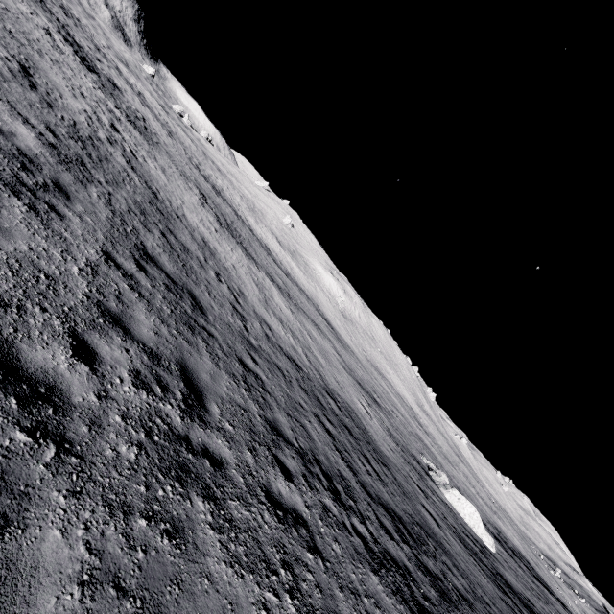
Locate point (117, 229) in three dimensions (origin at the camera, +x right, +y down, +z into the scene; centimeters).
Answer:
(-508, -207, 823)

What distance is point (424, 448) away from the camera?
35438 mm

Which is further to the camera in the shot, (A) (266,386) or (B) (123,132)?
(B) (123,132)

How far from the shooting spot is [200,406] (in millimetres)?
5270

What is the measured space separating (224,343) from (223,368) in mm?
1451

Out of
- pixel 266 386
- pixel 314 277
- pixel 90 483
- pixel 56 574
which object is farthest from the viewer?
pixel 314 277

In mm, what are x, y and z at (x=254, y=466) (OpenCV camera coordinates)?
(-897, 2740, 5266)

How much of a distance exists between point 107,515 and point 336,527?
4.68 meters

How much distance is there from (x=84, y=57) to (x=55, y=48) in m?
9.49

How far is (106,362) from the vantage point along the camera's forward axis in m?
4.23

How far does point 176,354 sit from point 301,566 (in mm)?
3984

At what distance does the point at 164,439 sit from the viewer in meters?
4.03

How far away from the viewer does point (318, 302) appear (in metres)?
51.1

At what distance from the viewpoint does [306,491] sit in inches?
239

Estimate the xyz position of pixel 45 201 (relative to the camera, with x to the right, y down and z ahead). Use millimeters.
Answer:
(-5222, -2099, 6133)

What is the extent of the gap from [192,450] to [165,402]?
831 millimetres

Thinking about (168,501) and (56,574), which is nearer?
(56,574)

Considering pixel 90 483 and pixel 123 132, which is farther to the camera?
pixel 123 132

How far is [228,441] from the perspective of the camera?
519 centimetres

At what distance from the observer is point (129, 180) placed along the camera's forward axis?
12.4 metres

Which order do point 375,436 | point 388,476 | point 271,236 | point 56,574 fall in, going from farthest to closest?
point 271,236
point 375,436
point 388,476
point 56,574

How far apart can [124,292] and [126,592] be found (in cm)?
494

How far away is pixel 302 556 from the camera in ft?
14.6
